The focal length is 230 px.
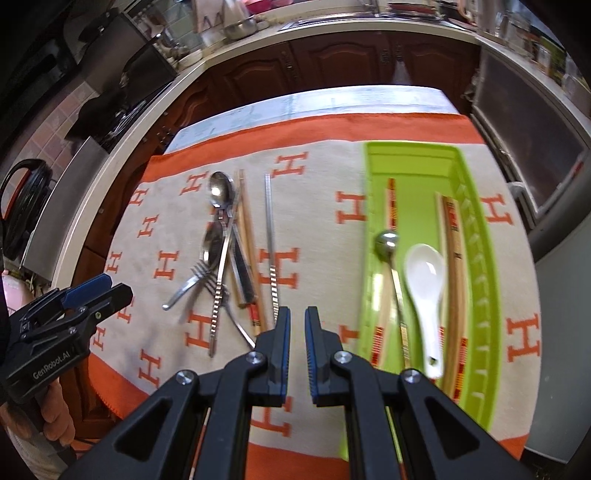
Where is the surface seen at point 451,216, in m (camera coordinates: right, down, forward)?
(0.164, -0.039, 0.196)

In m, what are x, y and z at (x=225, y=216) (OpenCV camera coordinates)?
(-0.089, -0.047, 0.270)

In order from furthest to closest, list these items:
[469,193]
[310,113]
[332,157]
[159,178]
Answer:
[159,178] > [310,113] > [332,157] > [469,193]

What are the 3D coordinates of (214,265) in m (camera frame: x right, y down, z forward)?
(-0.095, 0.013, 0.250)

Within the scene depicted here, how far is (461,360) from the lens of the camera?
0.14 meters

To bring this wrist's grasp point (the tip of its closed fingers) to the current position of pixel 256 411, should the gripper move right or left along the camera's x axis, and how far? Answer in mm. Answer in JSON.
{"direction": "left", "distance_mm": 38}

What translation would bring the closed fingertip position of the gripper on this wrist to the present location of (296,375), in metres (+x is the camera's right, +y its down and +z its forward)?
(-0.001, 0.072, 0.053)

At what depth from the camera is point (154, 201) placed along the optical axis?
0.36 m

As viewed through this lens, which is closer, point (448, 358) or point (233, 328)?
point (448, 358)

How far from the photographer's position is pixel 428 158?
0.21 meters

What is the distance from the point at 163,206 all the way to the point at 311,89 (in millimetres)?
746

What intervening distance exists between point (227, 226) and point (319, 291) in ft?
0.45

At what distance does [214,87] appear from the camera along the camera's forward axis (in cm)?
70.3

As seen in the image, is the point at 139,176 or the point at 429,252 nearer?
the point at 429,252

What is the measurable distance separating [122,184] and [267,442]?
1.943 ft

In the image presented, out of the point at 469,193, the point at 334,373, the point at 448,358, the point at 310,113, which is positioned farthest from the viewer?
the point at 310,113

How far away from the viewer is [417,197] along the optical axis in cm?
22.1

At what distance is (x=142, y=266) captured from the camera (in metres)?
0.30

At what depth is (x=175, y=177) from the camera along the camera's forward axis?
14.60 inches

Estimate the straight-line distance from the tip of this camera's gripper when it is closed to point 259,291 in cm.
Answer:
10.1

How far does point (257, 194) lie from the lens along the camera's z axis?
28.5 cm

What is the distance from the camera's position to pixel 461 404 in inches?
4.87

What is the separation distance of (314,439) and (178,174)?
1.498 ft

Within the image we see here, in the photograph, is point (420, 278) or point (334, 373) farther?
point (420, 278)

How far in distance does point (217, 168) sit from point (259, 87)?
0.67 metres

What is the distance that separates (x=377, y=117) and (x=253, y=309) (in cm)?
33.3

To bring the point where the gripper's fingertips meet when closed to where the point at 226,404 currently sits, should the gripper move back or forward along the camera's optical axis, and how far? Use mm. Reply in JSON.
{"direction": "back", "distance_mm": 77}
